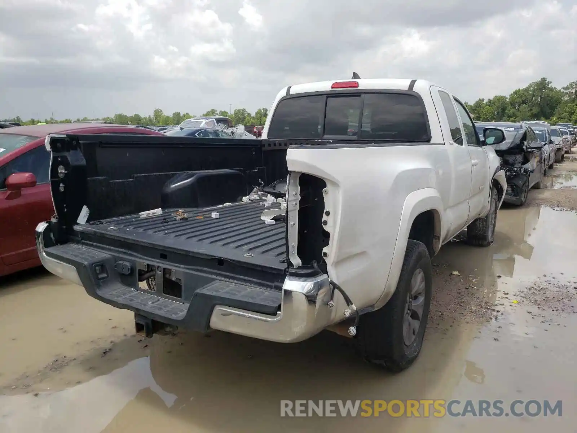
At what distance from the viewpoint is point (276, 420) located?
8.93 ft

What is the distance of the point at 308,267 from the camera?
2.24 metres

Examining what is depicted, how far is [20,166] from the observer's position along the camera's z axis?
4879 millimetres

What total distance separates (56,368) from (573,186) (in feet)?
44.8

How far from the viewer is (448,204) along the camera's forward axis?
3.85 m

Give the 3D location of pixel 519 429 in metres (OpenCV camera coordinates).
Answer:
(1.36, 1.26, 2.65)

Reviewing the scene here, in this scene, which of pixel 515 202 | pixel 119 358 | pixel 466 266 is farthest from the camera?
pixel 515 202

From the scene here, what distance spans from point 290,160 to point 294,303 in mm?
685

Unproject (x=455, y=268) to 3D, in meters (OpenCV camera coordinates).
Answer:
(2.04, 0.64, 5.52)

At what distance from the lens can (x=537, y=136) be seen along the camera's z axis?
47.0ft

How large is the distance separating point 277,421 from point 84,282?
1.48 m

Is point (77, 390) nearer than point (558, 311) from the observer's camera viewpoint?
Yes

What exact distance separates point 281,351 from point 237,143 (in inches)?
86.3

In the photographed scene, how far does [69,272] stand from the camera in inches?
117

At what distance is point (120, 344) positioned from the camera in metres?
3.67

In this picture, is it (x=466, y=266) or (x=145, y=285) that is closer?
(x=145, y=285)

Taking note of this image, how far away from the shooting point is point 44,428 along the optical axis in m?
2.68

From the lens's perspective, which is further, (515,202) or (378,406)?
(515,202)

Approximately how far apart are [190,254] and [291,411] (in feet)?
3.84

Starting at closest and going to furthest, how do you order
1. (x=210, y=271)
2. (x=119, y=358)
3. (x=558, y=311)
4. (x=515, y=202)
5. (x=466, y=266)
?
(x=210, y=271), (x=119, y=358), (x=558, y=311), (x=466, y=266), (x=515, y=202)

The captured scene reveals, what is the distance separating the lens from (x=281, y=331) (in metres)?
2.18

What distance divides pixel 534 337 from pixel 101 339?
11.7ft

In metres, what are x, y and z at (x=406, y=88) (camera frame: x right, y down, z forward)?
(1.06, -1.15, 4.04)
